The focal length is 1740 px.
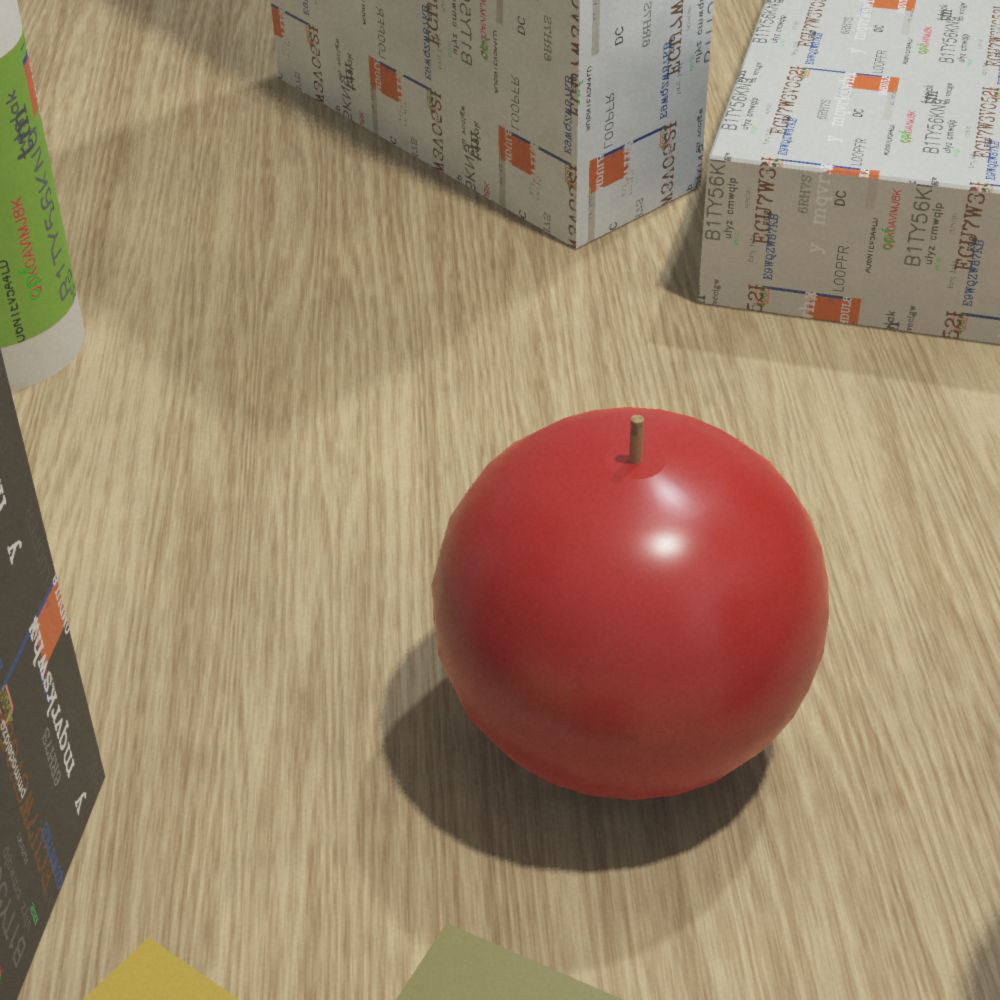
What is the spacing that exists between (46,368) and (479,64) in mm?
161

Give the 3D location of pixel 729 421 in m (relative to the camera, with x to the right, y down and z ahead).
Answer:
(0.062, -0.021, 0.473)

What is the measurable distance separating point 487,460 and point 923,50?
196mm

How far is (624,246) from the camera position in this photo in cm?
54.1

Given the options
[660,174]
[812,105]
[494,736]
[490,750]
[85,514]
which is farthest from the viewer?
[660,174]

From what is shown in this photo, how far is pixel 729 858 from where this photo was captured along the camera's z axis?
0.36 m

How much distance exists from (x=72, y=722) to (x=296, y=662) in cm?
6.4

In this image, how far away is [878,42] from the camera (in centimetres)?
53.6

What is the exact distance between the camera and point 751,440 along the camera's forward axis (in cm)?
46.7

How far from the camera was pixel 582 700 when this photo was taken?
33.0 centimetres

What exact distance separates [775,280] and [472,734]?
0.18m

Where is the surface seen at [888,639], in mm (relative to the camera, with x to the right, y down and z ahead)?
(91, 33, 409)

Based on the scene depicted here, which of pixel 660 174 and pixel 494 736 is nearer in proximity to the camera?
pixel 494 736

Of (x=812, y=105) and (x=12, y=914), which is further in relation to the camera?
(x=812, y=105)

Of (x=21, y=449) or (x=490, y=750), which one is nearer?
(x=21, y=449)

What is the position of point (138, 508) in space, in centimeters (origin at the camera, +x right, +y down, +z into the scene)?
(-9.3, 0.2, 44.9)

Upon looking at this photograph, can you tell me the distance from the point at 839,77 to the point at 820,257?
6.2cm

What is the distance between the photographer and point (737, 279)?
0.51 metres

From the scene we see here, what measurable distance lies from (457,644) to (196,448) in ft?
0.49

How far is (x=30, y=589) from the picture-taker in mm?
328

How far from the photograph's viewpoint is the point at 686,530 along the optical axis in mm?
330

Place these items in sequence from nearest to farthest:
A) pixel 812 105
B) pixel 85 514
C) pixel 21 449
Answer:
pixel 21 449 < pixel 85 514 < pixel 812 105

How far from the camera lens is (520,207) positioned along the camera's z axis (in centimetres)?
55.1
